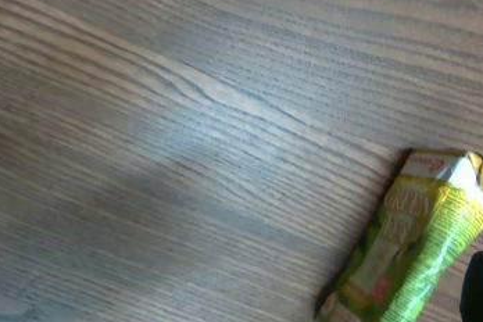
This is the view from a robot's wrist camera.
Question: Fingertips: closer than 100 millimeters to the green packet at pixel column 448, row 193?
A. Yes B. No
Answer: B

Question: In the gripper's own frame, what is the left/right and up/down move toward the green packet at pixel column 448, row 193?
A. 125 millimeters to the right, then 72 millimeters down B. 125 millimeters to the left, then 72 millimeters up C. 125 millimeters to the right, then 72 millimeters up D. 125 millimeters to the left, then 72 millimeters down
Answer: A

